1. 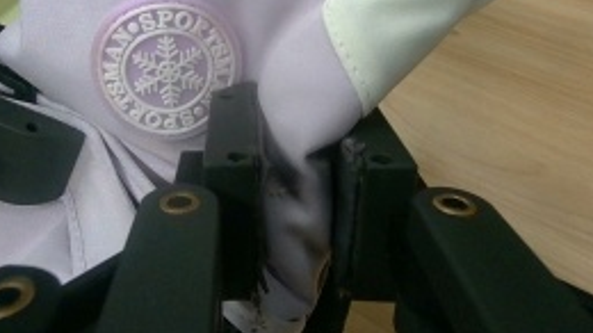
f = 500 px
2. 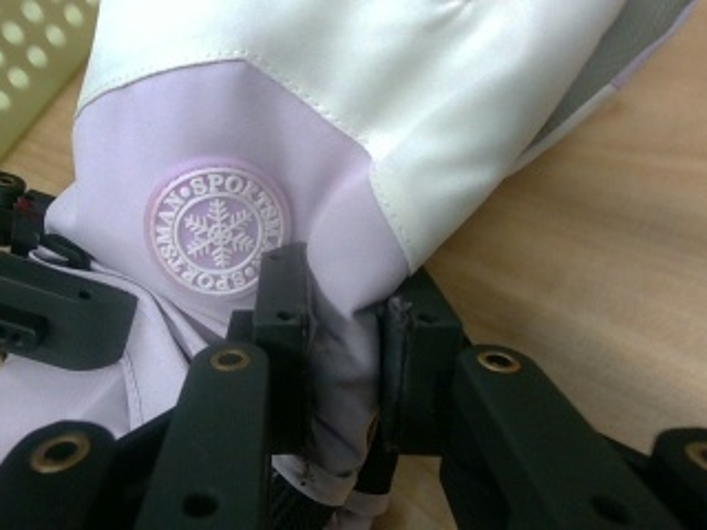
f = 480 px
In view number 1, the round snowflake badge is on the left.
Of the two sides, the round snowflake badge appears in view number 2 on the left.
